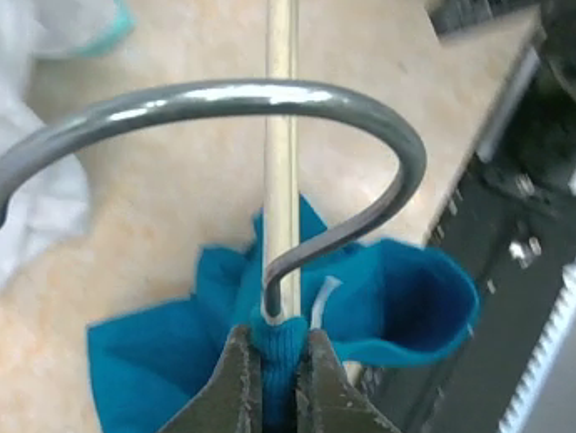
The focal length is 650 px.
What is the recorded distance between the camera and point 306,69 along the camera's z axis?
58.9cm

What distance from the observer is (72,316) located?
54.4 centimetres

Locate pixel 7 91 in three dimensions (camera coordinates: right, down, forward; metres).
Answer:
(-0.117, -0.052, 0.274)

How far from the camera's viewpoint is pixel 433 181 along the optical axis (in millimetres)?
564

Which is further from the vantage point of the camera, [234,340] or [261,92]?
[234,340]

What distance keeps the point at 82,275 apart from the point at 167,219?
3.39 inches

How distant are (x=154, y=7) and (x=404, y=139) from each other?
1.798 ft

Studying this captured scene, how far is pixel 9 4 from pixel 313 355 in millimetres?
243

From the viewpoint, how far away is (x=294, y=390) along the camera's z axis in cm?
10.5

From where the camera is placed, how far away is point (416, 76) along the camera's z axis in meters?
0.58

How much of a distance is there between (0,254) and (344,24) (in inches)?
14.07

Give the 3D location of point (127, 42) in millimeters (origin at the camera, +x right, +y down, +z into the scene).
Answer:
(-145, -156, 597)

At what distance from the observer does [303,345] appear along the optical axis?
12.9 cm

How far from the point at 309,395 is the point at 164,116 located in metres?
0.05

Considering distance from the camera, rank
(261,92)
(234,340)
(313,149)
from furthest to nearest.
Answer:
(313,149), (234,340), (261,92)

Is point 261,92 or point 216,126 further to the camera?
point 216,126

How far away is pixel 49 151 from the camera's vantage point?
92mm

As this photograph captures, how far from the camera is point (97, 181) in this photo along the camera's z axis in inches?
22.41

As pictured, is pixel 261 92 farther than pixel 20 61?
No

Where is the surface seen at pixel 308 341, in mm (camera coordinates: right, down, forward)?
(4, 26, 132)

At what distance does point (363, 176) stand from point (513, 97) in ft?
0.48

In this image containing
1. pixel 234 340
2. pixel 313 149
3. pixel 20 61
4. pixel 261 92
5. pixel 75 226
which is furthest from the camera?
pixel 313 149

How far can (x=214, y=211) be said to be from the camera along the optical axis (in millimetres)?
561
